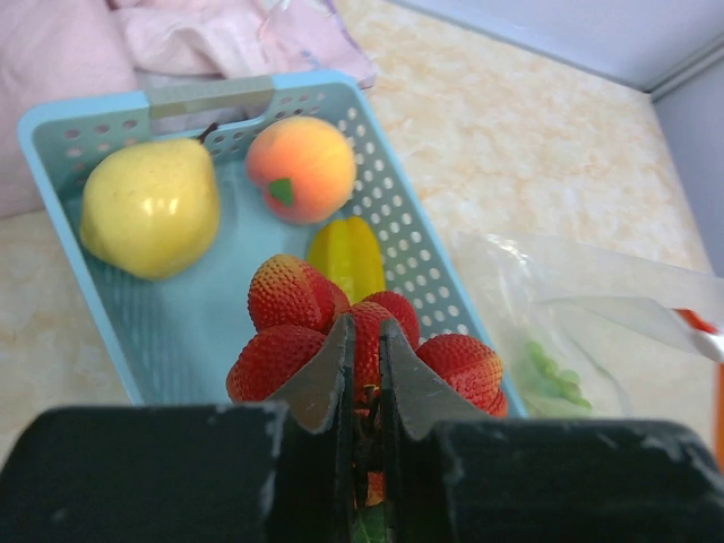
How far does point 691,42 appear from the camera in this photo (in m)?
0.695

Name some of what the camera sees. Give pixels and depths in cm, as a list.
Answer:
- yellow pear [151, 208]: 23.9 cm
- light-blue basket [67, 125]: 22.5 cm

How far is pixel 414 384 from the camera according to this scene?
0.090 metres

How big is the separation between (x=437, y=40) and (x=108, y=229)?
0.442m

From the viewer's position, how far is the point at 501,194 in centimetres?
48.8

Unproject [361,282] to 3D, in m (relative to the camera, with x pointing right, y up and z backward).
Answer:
(-0.004, -0.007, -0.308)

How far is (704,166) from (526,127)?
400 millimetres

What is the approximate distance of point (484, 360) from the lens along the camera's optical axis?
0.150 metres

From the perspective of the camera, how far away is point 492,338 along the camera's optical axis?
0.419m

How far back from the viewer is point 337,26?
41.2 cm

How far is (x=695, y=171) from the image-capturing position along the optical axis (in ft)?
2.418

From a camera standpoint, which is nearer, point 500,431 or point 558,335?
point 500,431

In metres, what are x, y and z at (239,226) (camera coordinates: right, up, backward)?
(-0.097, 0.034, -0.332)

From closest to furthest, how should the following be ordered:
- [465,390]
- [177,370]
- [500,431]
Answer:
[500,431]
[465,390]
[177,370]

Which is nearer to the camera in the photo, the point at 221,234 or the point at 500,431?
the point at 500,431

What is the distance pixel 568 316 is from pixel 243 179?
363 mm

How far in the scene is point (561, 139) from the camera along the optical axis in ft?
1.902

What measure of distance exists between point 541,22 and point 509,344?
18.61 inches
